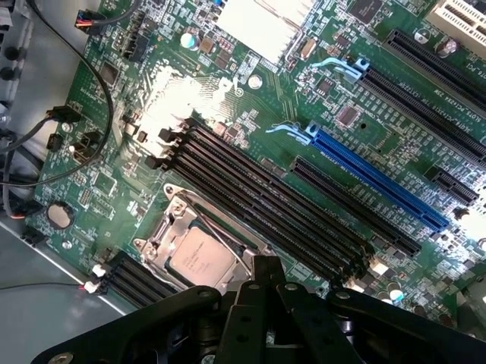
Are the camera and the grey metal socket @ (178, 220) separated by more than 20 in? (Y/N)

N

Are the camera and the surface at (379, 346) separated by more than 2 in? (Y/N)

Y

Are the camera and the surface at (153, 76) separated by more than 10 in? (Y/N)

N

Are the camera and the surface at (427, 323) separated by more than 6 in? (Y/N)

N

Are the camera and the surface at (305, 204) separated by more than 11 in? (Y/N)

N

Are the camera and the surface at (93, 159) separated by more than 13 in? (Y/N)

N

